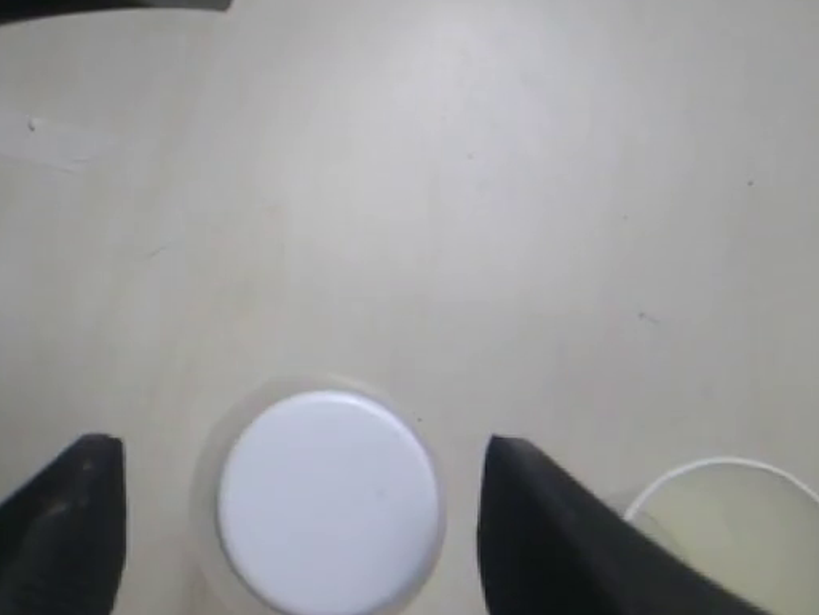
Do the fingers need to come up or go down in the wrist cam's view to aim at the bottle at 331,502?
down
How far is the bottle at 331,502 from where the picture was taken in mm?
139 mm
In which direction and by how much should the end effector translate sideways to align with the bottle at 331,502 in mm?
right 4 mm
